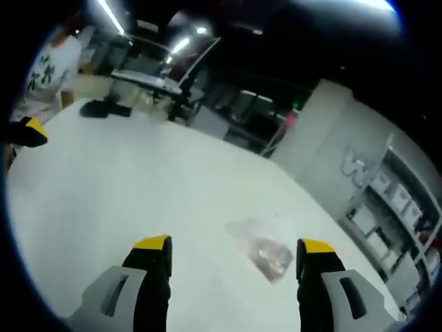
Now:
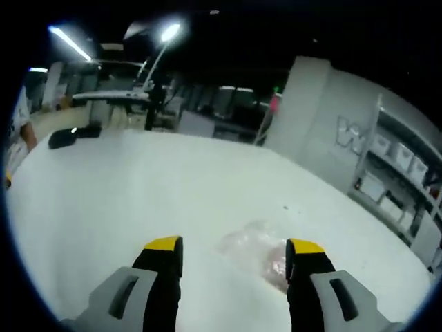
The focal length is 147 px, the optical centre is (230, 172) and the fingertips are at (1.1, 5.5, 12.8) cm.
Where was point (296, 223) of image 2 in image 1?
[285, 231]
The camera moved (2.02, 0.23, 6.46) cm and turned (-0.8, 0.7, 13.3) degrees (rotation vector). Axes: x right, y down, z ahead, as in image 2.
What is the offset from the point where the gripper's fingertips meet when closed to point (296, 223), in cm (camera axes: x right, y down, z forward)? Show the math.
Same point in image 1: (285, 231)
Lens distortion: too large to triangulate
Estimated depth ≈ 24.9 cm
Right of the camera ≈ 12.6 cm
Down from the camera ≈ 9.7 cm
From the fingertips = (right, down, depth) − fingertips = (12.6, 9.7, 24.9) − (1.1, 5.5, 12.8) = (11.5, 4.2, 12.1) cm
Between the fingers? no
